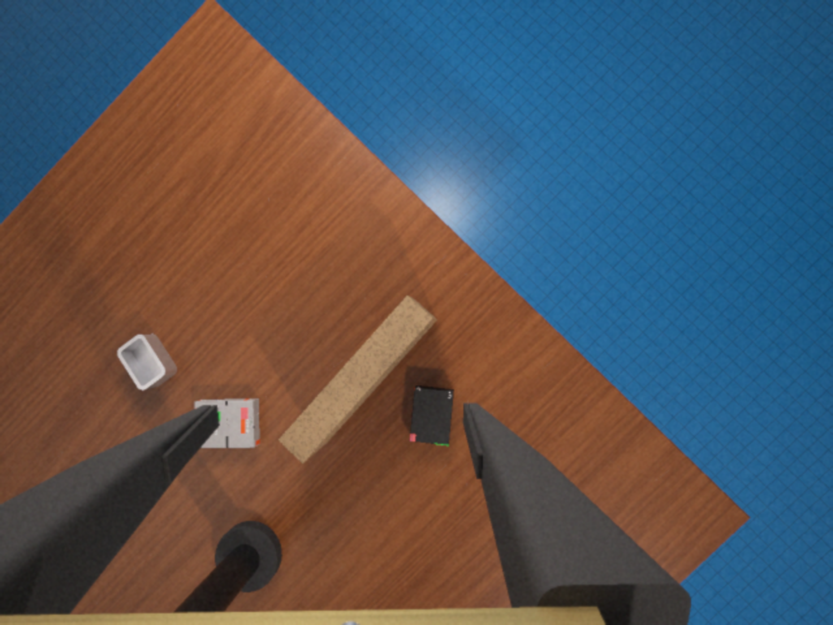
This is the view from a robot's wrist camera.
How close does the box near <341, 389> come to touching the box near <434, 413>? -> 39 mm
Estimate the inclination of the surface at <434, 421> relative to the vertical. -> 90°
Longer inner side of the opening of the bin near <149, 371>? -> 60 mm
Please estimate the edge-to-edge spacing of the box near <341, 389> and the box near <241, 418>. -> 70 mm
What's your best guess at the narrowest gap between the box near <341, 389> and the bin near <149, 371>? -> 209 mm
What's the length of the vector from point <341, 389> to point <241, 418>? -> 191 mm
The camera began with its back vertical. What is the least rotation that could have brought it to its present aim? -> 84°
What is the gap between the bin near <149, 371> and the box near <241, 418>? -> 56 mm
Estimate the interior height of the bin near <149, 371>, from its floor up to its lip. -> 21 mm
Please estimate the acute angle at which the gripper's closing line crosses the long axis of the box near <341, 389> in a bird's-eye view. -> 48°
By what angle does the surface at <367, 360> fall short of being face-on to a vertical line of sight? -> 0°
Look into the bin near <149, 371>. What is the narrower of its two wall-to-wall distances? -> 38 mm
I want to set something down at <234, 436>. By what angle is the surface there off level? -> 0°
